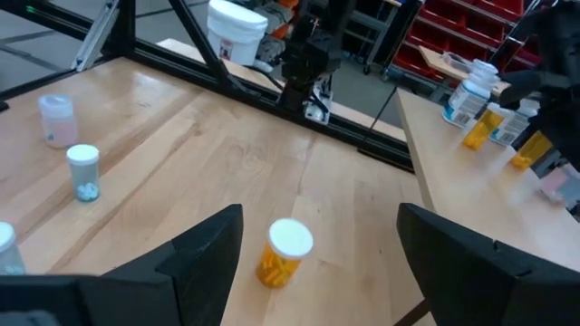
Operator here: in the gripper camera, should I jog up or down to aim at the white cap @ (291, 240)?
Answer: down
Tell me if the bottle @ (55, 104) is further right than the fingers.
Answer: nope
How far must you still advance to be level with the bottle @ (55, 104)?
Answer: 23.8cm
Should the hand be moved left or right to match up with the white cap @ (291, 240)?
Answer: left
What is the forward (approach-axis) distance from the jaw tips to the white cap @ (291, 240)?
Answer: 14.3cm
